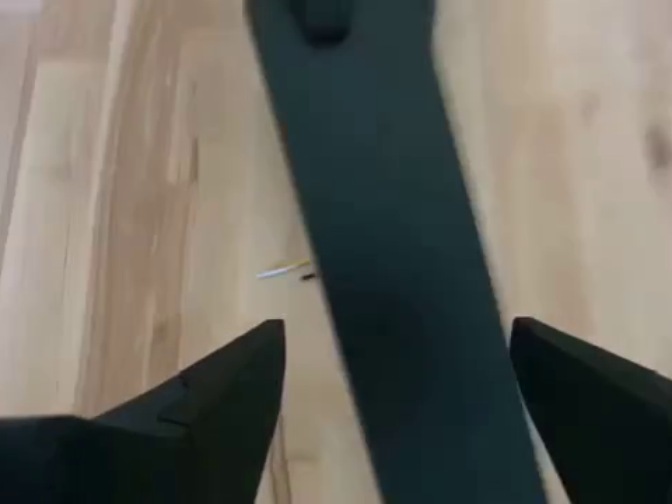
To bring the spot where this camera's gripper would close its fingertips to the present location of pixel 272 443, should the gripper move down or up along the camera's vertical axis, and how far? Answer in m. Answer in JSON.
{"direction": "down", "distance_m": 0.074}

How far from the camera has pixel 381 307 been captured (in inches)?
5.09

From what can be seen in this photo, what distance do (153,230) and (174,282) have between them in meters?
0.033

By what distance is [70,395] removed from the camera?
0.235 meters

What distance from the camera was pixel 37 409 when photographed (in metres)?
0.235

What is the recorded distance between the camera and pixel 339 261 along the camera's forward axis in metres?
0.130

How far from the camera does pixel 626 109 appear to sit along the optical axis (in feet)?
0.834

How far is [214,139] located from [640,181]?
0.244 meters

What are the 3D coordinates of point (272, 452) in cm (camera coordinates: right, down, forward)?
(-3.1, 9.7, 21.9)

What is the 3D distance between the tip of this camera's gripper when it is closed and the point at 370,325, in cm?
2.2

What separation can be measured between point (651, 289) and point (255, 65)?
0.852ft

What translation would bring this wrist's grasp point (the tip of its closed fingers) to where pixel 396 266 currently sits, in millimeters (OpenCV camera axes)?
(2, -15, 21)

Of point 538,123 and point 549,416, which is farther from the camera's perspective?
point 538,123

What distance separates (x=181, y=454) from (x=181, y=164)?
0.770 ft

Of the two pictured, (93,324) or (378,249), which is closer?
(378,249)

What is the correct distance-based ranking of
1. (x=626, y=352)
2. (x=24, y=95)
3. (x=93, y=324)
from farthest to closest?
(x=24, y=95) > (x=93, y=324) > (x=626, y=352)

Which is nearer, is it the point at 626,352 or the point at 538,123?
the point at 626,352

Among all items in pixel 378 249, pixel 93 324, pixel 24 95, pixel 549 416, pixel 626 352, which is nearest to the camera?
pixel 549 416

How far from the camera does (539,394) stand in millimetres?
89

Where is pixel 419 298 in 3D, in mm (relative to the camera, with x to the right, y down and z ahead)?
(24, 14, 129)

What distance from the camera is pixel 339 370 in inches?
8.95

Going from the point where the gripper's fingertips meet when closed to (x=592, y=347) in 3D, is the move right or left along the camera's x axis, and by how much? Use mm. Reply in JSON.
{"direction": "right", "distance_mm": 33}

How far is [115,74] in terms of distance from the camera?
286 mm

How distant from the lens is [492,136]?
0.256 m

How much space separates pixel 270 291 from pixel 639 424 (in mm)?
195

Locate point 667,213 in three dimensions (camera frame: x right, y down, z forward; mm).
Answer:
(181, -21, 235)

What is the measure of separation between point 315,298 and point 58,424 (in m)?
0.202
